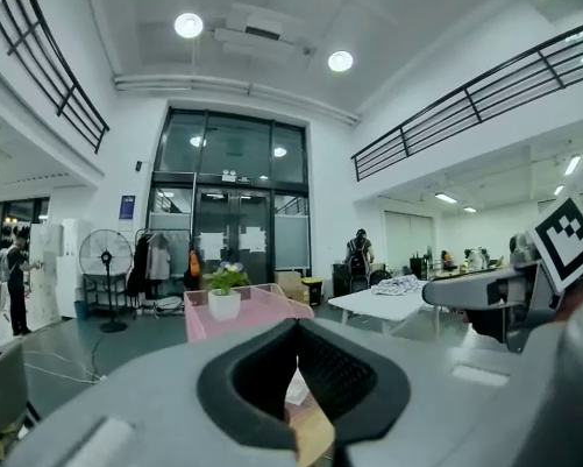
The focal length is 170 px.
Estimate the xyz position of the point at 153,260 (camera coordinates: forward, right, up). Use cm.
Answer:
(241.2, -225.5, -43.3)

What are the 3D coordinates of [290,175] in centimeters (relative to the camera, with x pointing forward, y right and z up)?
(420.8, -3.1, 144.2)

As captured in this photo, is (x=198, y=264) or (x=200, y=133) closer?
(x=198, y=264)

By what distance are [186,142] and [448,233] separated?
9.032 meters

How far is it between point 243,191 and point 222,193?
448 mm

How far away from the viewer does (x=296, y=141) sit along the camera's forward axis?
173.44 inches

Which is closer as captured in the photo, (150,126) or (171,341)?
(171,341)

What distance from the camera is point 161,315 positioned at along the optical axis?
251.2 cm

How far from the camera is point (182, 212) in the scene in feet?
10.442

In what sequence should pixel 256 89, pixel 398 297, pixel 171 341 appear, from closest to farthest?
pixel 398 297 < pixel 171 341 < pixel 256 89

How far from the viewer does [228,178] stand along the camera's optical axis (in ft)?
11.382

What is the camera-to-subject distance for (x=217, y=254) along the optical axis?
332.1cm

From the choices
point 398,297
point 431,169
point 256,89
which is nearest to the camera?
point 398,297

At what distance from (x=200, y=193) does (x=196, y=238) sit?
0.913m

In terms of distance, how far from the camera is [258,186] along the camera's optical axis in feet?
12.290

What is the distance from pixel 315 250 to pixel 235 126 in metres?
3.578

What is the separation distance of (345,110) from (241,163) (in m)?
3.378

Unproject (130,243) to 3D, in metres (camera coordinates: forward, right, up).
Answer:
(2.493, -2.871, -0.183)

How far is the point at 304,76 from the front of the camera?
3.338m

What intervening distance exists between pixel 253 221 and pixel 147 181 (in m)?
2.287

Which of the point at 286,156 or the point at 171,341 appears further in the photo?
the point at 286,156

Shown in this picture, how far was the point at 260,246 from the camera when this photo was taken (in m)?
3.670

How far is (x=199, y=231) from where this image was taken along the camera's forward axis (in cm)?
324.6
